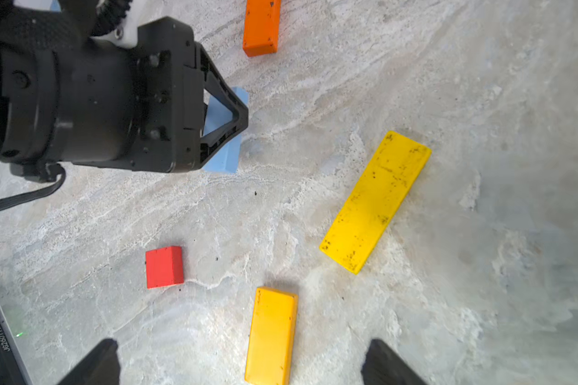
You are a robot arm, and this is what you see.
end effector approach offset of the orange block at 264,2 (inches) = 10
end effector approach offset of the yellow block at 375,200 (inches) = 5
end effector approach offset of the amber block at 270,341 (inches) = 3
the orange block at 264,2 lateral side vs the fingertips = right
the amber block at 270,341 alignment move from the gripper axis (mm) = 17 right and 100 down
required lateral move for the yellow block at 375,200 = right
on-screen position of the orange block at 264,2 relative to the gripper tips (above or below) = above
